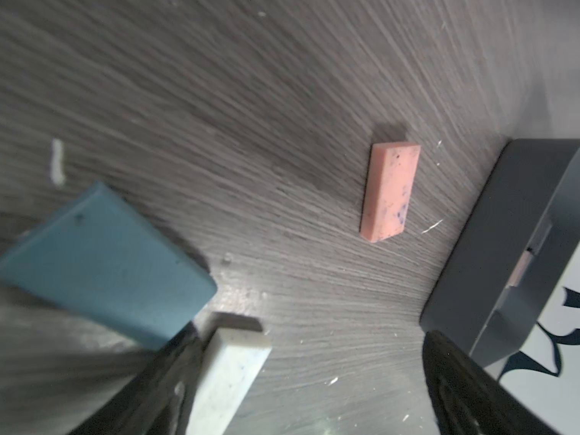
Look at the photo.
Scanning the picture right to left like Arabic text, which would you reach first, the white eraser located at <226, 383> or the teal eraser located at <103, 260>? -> The white eraser
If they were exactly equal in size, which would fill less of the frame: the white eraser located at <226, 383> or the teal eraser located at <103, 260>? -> The white eraser
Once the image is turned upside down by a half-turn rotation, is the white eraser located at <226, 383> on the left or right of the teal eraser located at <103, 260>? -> Left
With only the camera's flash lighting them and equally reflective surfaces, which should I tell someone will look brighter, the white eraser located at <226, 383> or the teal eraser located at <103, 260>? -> The teal eraser
